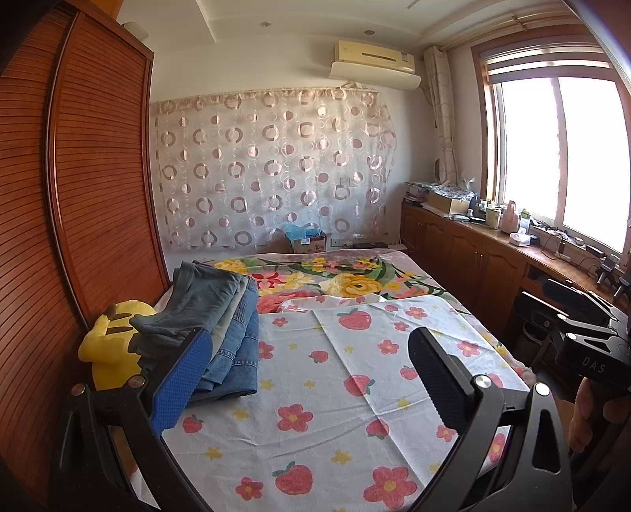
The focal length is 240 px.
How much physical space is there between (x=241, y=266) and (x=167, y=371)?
1.419 meters

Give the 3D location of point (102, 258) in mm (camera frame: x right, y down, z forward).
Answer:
(-798, -32, 695)

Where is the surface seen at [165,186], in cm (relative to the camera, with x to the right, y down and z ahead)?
(-132.3, -74.5, 189.2)

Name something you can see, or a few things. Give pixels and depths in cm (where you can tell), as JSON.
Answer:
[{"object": "yellow plush toy", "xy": [109, 346], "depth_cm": 44.9}, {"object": "wooden counter", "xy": [513, 252], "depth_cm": 109.5}, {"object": "strawberry-print sheet", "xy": [316, 394], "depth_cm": 35.5}, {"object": "floral blanket", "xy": [355, 279], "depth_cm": 129.3}, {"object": "wooden wardrobe", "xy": [79, 197]}]

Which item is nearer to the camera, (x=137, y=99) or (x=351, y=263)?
(x=137, y=99)

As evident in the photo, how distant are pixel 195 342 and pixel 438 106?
251.0cm

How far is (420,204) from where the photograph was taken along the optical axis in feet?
6.732

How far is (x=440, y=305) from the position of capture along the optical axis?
57.0 cm

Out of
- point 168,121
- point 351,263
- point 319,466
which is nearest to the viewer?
point 319,466

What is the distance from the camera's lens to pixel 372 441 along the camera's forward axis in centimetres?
26.7

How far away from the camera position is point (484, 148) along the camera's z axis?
1.456 meters

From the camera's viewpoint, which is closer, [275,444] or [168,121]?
[275,444]

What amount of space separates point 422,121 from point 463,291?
1718 millimetres

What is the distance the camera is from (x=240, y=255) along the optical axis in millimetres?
2246

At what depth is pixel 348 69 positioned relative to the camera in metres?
1.575

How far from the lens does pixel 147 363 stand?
321 millimetres

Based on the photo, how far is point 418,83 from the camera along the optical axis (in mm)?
1640

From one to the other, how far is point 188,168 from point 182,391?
227.2 centimetres
